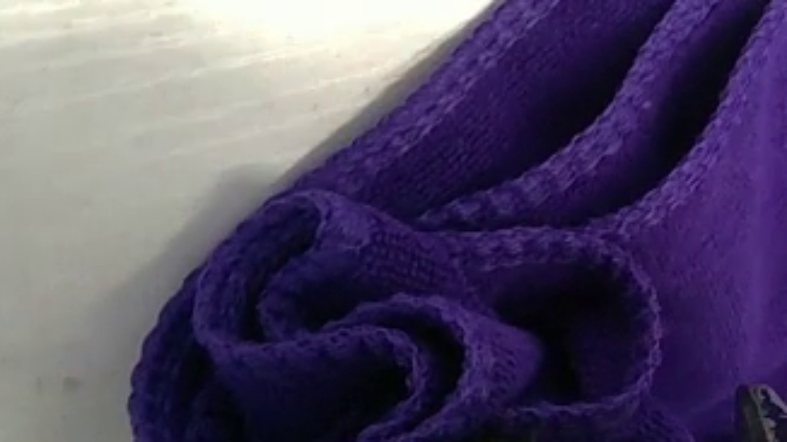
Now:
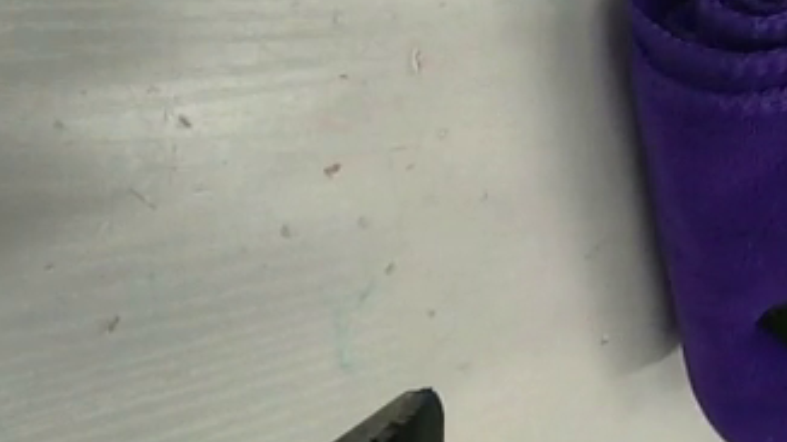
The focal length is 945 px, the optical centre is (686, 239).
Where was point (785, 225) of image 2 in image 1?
moved
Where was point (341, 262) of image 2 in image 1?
out of view
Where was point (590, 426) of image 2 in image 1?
out of view
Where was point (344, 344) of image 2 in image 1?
out of view
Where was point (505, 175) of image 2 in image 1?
hidden
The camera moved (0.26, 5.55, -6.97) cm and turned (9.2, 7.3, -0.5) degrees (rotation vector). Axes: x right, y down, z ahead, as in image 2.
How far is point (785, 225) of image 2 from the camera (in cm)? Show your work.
Same point in image 1: it moved, so can't triangulate
Depth ~ 24.1 cm
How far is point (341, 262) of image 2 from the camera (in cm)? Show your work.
Same point in image 1: out of view, so can't triangulate
Depth ~ 20.5 cm
